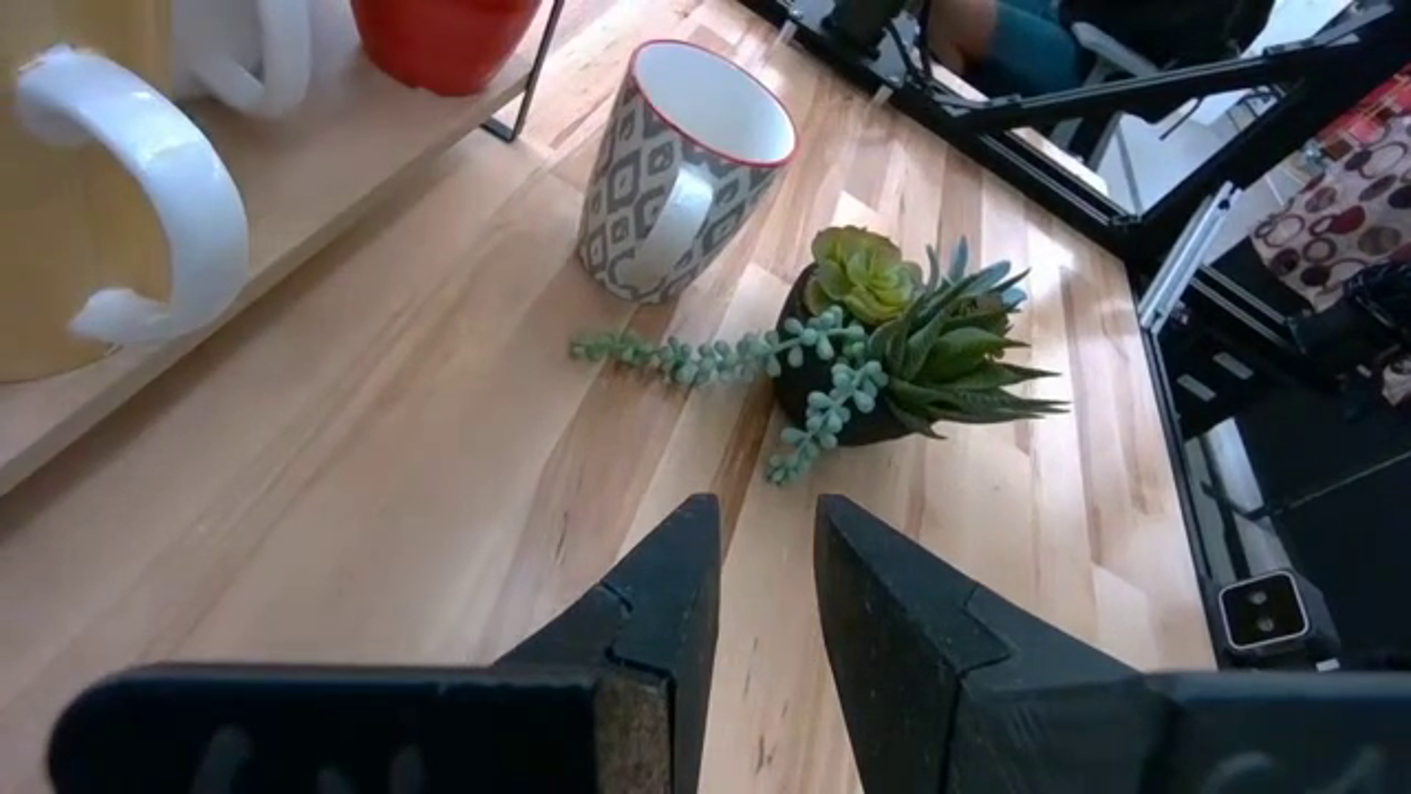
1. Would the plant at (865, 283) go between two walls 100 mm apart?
yes
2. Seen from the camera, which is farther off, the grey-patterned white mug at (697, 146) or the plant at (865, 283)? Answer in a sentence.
From the camera's viewpoint, the farther of the grey-patterned white mug at (697, 146) and the plant at (865, 283) is the plant.
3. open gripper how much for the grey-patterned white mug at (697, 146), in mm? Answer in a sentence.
In reality, the grey-patterned white mug at (697, 146) is 75 mm wide.
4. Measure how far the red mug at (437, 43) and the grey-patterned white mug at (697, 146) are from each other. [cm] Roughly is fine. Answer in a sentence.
The red mug at (437, 43) and the grey-patterned white mug at (697, 146) sit about 13 cm from each other.
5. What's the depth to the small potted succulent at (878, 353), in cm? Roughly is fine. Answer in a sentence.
The distance from the camera to the small potted succulent at (878, 353) is 32 cm.
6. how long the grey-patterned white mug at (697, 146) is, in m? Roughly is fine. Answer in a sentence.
The longest measurement of the grey-patterned white mug at (697, 146) is around 0.12 m.
